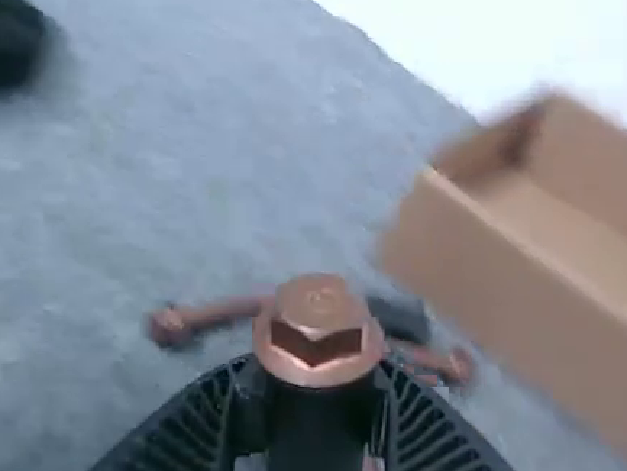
**Question:** What's the camera depth reading for the hex-headed bolt at (316,332)? (Unit: metres) Digits only.
**Answer:** 0.106

**Question:** Find the depth of the black sleeve at (313,444). (Unit: metres) Digits only.
**Answer:** 0.116

**Question:** As seen in the photo, which lies farther from the camera: the spot at pixel (424,97) or the spot at pixel (571,389)?
**Answer:** spot at pixel (424,97)

**Question:** Give the depth of the spot at pixel (285,176) relative to the camera. (Unit: metres) Digits only.
**Answer:** 0.386

**Question:** From the camera, how far is the spot at pixel (455,325)? (Unit: metres) Digits only.
**Answer:** 0.336

